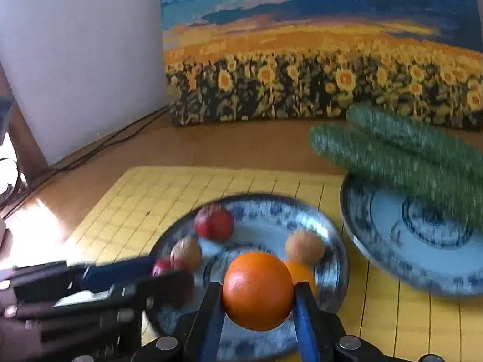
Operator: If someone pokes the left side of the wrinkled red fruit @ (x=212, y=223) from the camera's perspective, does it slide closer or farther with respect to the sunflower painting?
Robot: closer
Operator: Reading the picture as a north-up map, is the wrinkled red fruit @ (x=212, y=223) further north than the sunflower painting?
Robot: no
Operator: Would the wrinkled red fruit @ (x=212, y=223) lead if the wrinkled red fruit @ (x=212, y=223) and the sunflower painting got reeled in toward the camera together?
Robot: yes
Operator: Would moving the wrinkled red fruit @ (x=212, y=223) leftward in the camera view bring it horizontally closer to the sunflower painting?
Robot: no
